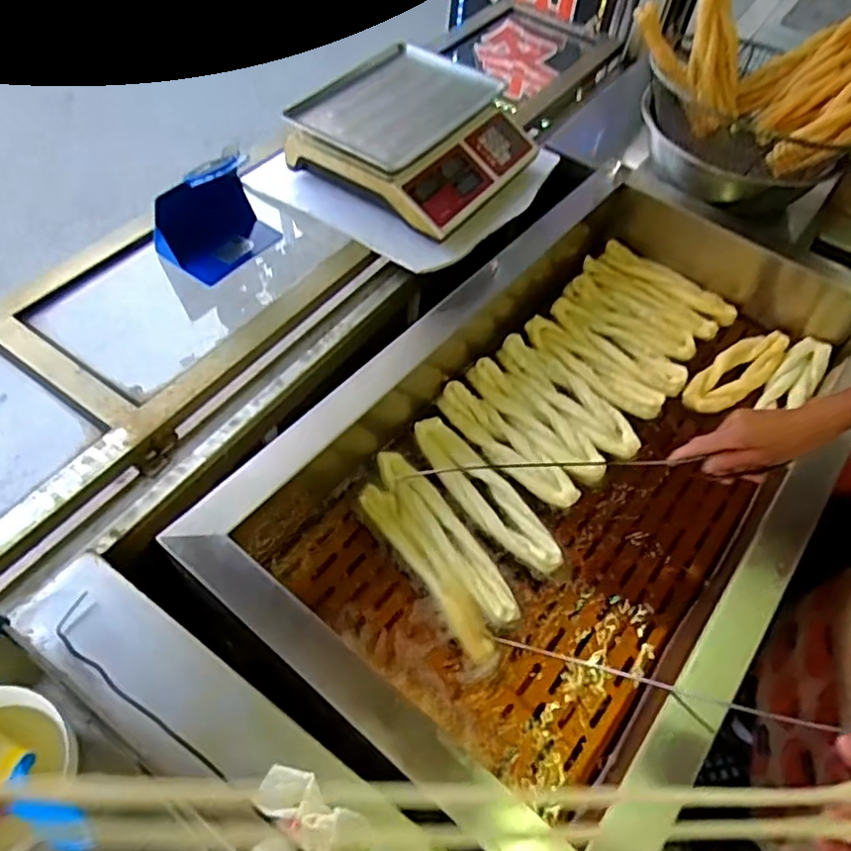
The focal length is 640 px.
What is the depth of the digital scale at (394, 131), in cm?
107.4
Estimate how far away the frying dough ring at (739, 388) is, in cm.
104.8
